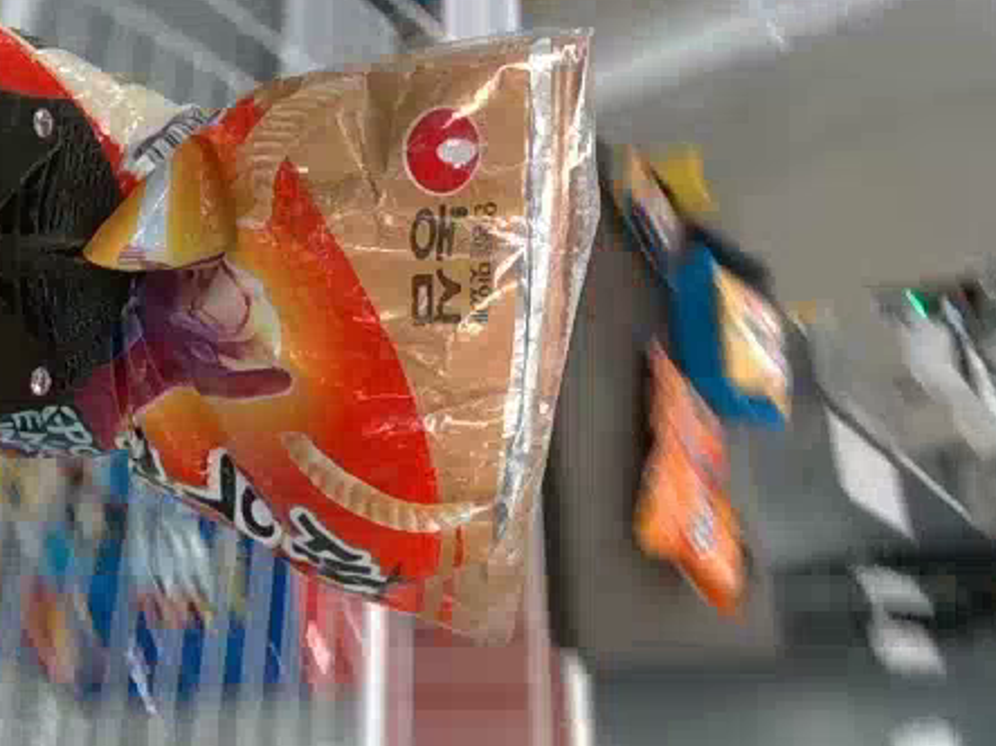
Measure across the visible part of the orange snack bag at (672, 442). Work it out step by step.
Actual span ≈ 34.7 cm
Edges: (656, 344), (697, 592)
Span in the image = sqrt((697 - 656)^2 + (592 - 344)^2) = 251 px
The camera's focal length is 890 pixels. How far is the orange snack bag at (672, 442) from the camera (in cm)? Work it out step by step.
Distance = focal length * actual span / span in the image = 890 * 34.7 / 251 = 123.0 cm
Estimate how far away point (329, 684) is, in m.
0.442
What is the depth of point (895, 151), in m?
1.593
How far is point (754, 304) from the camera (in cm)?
147.7
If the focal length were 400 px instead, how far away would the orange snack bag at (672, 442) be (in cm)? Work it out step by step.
Distance = focal length * actual span / span in the image = 400 * 34.7 / 251 = 55.3 cm
